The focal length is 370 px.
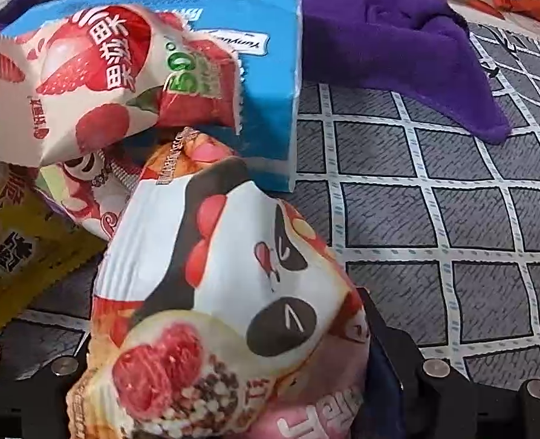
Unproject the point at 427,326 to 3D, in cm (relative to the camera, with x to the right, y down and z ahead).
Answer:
(5.5, 3.8, 11.9)

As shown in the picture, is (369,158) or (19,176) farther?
(369,158)

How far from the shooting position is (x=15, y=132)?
0.246ft

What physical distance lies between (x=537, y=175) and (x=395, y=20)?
5.90 inches

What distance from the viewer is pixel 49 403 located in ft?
0.20

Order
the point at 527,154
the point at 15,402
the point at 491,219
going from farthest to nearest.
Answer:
the point at 527,154, the point at 491,219, the point at 15,402

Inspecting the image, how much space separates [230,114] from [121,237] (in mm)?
47

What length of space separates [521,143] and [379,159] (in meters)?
0.09

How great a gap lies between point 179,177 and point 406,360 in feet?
0.22

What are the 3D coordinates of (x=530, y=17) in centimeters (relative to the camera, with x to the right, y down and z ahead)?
(33.2, -24.3, 33.0)

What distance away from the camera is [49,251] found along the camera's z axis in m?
0.12

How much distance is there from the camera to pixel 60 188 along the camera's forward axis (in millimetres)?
90

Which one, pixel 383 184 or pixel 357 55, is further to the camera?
pixel 357 55

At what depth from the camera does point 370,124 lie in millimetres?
177

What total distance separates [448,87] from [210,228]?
6.68 inches

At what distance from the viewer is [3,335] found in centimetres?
10.8

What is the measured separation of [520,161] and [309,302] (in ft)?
0.54

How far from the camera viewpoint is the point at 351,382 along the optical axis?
0.267ft

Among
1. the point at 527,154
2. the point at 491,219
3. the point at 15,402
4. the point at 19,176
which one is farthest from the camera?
the point at 527,154

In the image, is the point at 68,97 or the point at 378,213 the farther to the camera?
the point at 378,213

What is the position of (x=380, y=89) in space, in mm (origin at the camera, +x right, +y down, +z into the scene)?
(63, -72, 194)

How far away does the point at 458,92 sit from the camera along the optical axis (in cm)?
17.6

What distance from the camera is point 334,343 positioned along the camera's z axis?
0.08 meters
